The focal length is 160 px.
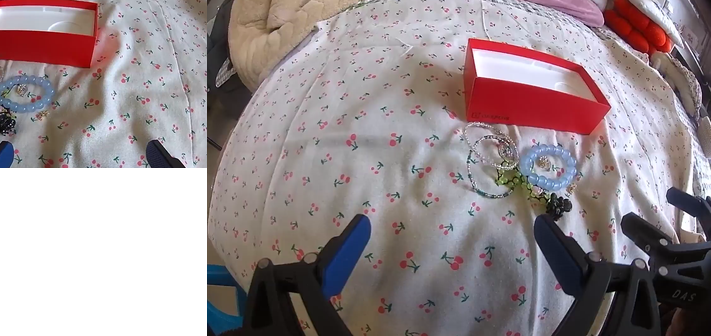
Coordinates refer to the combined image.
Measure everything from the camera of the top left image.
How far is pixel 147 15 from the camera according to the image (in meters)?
0.315

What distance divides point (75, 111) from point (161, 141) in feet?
0.371

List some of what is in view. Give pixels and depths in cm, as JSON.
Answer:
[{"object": "cherry-print bedsheet", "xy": [131, 95], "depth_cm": 21.0}, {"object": "open red box", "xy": [34, 44], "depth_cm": 18.2}]

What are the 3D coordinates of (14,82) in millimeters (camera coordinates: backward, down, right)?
(-190, -4, -119)

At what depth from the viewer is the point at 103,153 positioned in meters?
0.155

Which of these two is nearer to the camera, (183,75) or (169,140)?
(169,140)

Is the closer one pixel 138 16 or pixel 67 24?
pixel 67 24

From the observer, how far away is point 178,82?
241 millimetres

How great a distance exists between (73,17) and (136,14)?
0.496ft

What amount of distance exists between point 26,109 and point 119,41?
0.172 meters

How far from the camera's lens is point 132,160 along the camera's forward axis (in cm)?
16.1

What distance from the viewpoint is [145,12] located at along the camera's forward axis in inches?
12.42

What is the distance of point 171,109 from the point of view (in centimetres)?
20.7

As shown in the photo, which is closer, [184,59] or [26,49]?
[26,49]

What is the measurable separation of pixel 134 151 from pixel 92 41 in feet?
0.454

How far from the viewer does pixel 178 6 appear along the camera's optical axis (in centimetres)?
38.0

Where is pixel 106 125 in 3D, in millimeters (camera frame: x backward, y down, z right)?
(-175, 47, 4)

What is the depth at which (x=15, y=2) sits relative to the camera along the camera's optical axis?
210 mm
